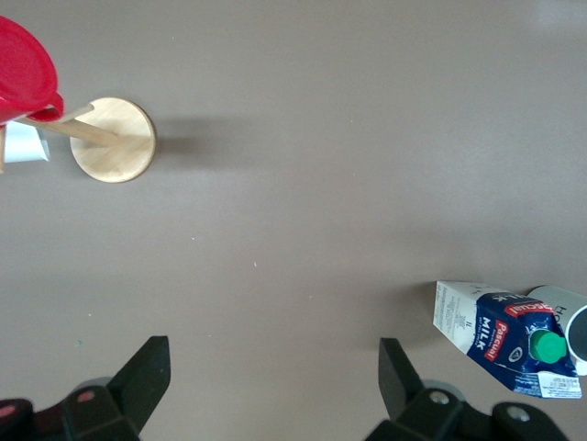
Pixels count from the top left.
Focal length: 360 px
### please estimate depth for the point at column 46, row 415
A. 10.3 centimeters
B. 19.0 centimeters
A. 10.3 centimeters

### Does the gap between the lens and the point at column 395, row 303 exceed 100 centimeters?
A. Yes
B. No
B. No

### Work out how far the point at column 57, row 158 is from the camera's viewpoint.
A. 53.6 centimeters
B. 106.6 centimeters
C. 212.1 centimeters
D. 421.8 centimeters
A. 53.6 centimeters

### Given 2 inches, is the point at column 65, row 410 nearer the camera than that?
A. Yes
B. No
B. No

